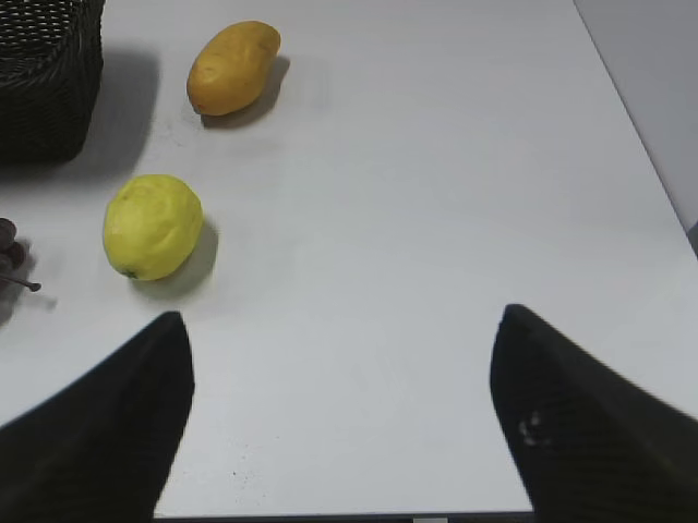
[request] Which is the more faraway one, point <191, 472> or point <17, 486>?
[reply] Point <191, 472> is the farther one.
[request] What is the distance between point <285, 475> and point <649, 287>, measured point to point, in metres? Roughly is fine.
[reply] The distance is about 0.27 meters.
[request] Estimate the real-world distance between point <191, 472> and point <17, 486>. Answer in metres. Roughly is fine.
[reply] I get 0.27 meters.
[request] i need the depth for point <285, 475>
Answer in metres. Roughly is fine.
[reply] Depth: 0.30 meters.
[request] the depth at point <374, 77>, in metres? Roughly is fine.
[reply] I'd say 0.51 meters.
